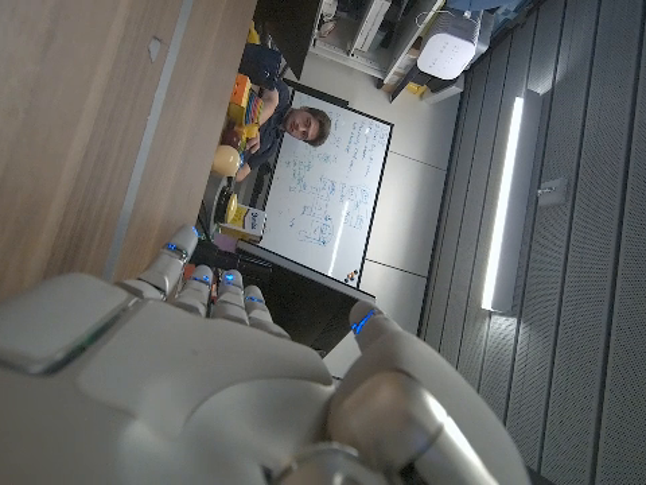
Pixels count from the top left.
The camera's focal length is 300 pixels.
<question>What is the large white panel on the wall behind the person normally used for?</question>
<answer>It is normally used for writing and drawing with dry-erase markers.</answer>
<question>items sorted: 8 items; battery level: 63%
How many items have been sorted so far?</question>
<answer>So far, 8 items have been sorted.</answer>
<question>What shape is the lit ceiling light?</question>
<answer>It is a long, thin strip.</answer>
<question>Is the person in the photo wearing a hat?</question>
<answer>No, their head is bare.</answer>
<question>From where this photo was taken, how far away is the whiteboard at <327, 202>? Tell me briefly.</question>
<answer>It's roughly 2.08 m from the lens.</answer>
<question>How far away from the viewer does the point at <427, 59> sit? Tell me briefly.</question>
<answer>Around 1.92 m.</answer>
